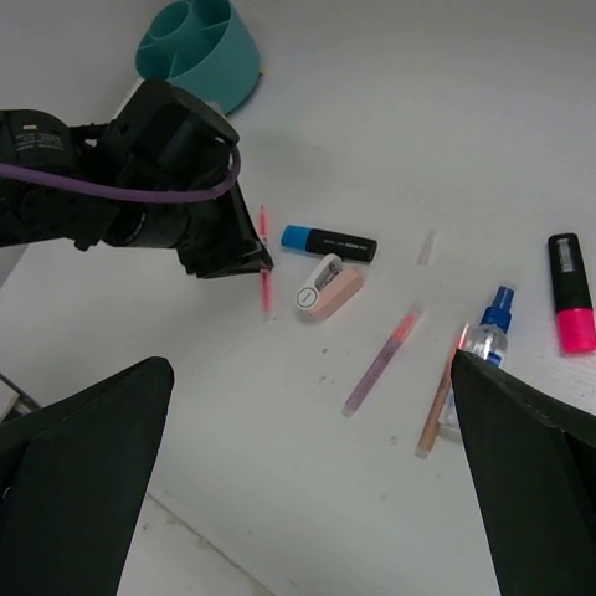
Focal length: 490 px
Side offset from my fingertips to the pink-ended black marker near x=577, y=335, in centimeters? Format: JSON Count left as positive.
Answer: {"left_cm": -20.3}
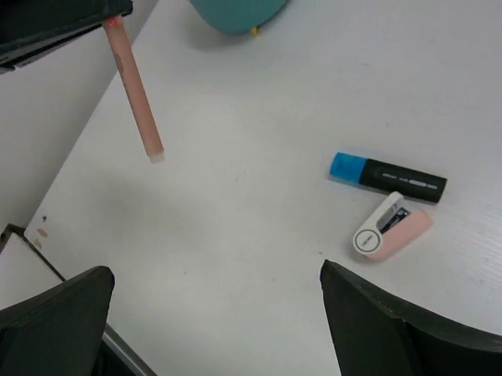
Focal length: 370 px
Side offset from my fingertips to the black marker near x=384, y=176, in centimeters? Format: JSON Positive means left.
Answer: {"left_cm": -15.4}
